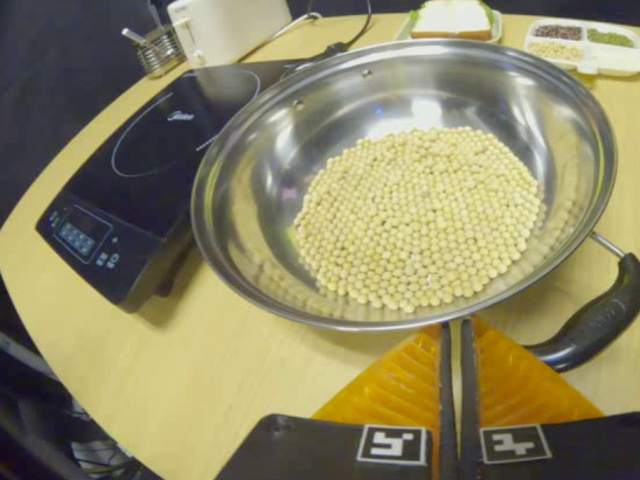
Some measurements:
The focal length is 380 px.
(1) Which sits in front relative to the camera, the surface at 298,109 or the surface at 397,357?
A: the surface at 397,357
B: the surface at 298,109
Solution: A
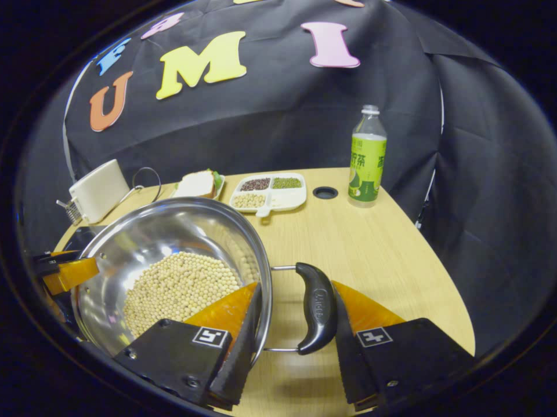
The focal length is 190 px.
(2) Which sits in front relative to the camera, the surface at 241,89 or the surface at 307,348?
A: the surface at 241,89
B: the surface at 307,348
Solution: B
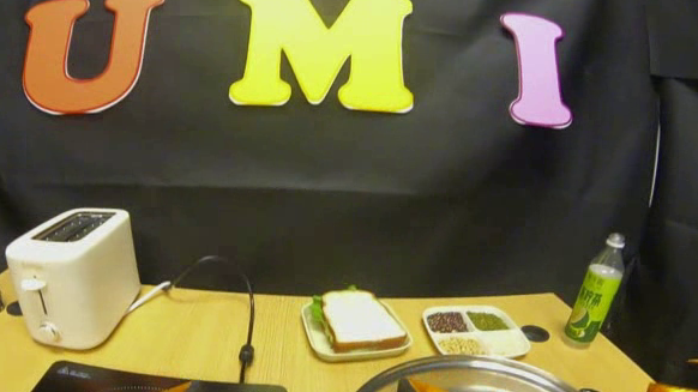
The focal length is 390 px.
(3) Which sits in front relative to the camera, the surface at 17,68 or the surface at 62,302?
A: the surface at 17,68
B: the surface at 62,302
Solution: B
